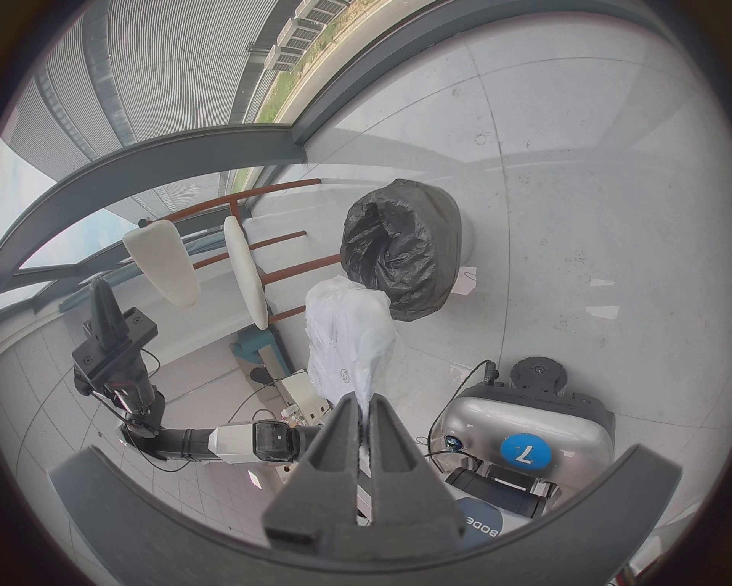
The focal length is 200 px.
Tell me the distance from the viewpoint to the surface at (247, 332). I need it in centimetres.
274.4 centimetres.

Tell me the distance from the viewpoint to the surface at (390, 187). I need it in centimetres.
31.1 centimetres.

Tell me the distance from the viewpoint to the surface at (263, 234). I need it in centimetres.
176.4 centimetres.

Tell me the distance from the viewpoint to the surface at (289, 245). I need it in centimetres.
133.3 centimetres.

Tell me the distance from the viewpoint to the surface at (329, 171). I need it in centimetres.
73.2 centimetres.

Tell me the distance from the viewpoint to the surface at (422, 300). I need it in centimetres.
32.4 centimetres.

